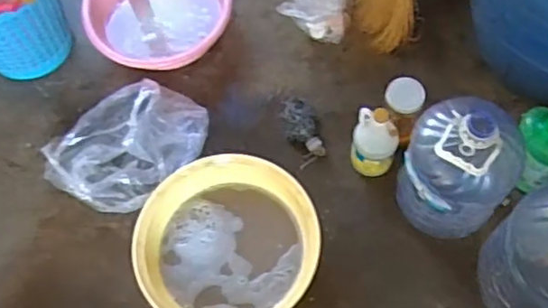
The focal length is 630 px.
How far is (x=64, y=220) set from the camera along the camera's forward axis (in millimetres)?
1294

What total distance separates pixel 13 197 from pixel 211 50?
0.513 meters

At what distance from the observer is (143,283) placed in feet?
3.672

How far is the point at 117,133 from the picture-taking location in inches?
51.51

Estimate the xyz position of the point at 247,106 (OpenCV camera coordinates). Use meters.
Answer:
(-0.055, -0.102, 1.352)

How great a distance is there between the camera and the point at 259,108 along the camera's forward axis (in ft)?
4.433

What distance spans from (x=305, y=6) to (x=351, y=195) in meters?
0.410

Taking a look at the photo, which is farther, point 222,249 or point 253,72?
point 253,72

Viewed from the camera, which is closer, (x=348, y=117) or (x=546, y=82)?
(x=546, y=82)

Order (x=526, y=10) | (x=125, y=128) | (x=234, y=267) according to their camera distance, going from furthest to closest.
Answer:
(x=125, y=128) → (x=234, y=267) → (x=526, y=10)

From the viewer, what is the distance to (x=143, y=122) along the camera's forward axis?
1.290 m

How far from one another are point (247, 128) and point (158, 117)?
18.3cm

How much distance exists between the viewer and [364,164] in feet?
4.054

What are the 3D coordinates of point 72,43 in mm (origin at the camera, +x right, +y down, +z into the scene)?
(-446, -245, 1433)

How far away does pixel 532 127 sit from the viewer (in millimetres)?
1130

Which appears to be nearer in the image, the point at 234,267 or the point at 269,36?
the point at 234,267

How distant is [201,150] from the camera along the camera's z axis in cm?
131.8

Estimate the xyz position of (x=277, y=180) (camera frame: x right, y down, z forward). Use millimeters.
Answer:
(7, 48, 1159)

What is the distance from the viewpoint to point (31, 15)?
1.270 m

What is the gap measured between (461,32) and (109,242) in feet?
2.864

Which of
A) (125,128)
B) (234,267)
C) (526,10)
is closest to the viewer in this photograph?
(526,10)

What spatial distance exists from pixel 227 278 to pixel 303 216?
184 mm

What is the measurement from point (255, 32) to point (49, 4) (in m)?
0.433
